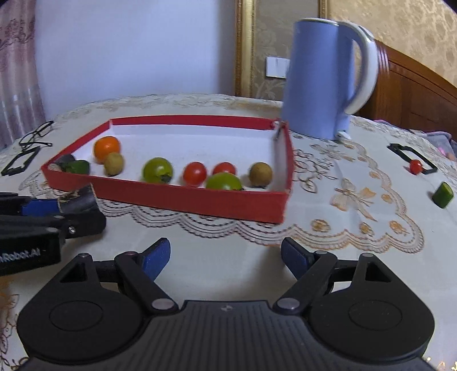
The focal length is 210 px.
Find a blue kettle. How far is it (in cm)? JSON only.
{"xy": [321, 97], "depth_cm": 32.2}
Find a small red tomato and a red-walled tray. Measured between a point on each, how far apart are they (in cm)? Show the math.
Small red tomato: at (194, 174), depth ≈ 21.9 cm
Red-walled tray: at (183, 139), depth ≈ 32.8 cm
Difference in the image plane ≈ 7.4 cm
Depth difference = 32.8 − 21.9 = 10.9 cm
Distance = √(difference in the image plane² + depth difference²) = √(7.4² + 10.9²) = 13.2 cm
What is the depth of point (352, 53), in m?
0.27
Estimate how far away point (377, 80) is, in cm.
68.6
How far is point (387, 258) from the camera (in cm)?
14.6
